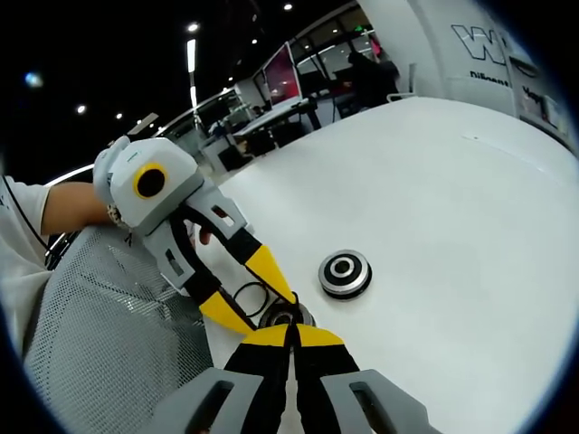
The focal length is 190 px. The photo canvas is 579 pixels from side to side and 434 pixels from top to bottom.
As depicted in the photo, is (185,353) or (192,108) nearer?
(185,353)

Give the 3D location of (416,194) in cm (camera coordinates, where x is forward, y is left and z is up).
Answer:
(19.9, -15.4, 4.5)

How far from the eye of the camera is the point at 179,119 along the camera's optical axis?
365.7 cm

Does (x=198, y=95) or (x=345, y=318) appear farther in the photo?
(x=198, y=95)

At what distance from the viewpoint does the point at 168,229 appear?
0.14 meters

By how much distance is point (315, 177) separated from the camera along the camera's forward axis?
0.33 m

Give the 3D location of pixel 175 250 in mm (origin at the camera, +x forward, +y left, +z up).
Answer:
(135, 95, -16)

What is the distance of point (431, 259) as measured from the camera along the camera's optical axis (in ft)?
0.45

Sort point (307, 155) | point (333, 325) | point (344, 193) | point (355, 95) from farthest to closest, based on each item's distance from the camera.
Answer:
point (355, 95), point (307, 155), point (344, 193), point (333, 325)

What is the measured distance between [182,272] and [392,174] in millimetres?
289

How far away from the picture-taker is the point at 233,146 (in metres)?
3.19

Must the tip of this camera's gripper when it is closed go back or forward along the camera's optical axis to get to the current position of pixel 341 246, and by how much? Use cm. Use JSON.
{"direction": "forward", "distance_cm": 6.6}

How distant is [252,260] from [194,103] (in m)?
5.16

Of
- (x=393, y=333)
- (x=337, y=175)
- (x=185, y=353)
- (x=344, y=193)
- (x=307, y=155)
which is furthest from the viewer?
(x=307, y=155)

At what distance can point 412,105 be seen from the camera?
0.55m

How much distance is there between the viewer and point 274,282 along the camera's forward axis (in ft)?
0.45

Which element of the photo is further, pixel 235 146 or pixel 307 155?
pixel 235 146

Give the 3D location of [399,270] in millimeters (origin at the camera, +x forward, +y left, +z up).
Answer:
(144, -92, -34)

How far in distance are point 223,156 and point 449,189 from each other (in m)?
3.69

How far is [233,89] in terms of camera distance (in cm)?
365.9

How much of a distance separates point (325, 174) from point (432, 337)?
0.958 ft

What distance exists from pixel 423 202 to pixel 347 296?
148mm

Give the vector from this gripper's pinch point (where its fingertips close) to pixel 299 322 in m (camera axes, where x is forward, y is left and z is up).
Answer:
(0.007, -0.002, -0.007)

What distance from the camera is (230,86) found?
359.3cm

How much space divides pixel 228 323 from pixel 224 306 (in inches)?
0.48

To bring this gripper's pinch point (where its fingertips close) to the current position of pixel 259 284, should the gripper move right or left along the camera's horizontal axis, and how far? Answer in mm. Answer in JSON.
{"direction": "left", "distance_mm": 39}

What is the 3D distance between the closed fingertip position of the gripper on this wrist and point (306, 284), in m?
0.05
